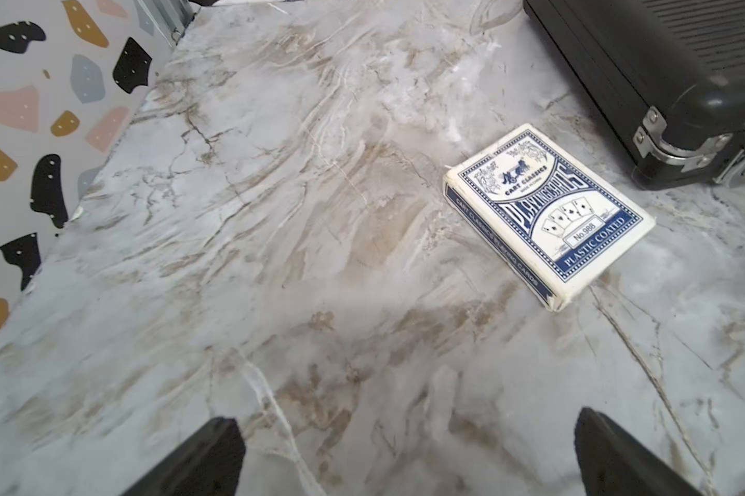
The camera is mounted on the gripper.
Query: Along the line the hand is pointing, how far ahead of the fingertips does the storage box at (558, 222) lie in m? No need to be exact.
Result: 0.10 meters
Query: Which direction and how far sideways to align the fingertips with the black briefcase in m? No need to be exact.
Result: right by 0.16 meters
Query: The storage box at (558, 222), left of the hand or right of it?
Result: right
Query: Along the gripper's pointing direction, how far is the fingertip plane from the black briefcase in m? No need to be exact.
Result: 0.13 meters
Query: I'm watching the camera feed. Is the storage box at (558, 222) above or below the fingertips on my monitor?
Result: above
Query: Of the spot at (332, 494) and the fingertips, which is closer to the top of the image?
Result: the fingertips
